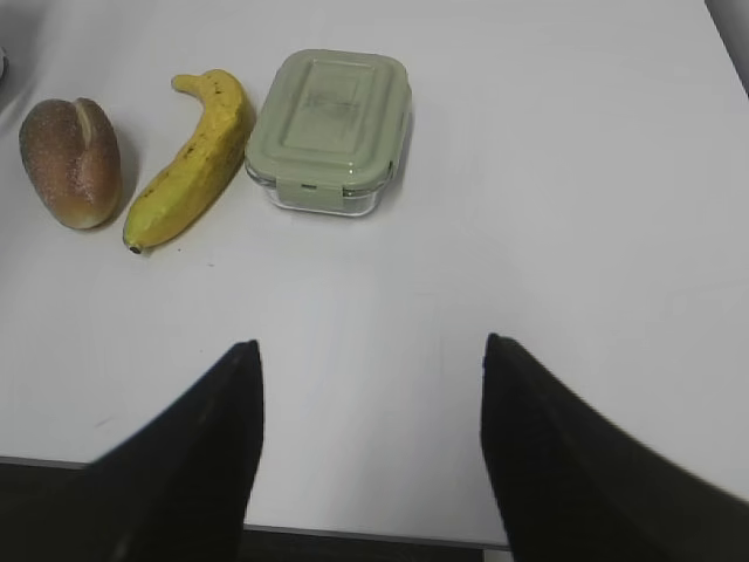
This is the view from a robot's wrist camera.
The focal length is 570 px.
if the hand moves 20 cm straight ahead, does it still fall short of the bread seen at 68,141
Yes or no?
yes
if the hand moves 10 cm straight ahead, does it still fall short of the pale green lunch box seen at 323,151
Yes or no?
yes
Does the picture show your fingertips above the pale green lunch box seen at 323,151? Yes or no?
No.
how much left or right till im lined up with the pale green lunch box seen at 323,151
About 2.8 cm to the left.
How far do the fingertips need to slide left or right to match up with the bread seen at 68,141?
About 20.6 cm to the left, I think.
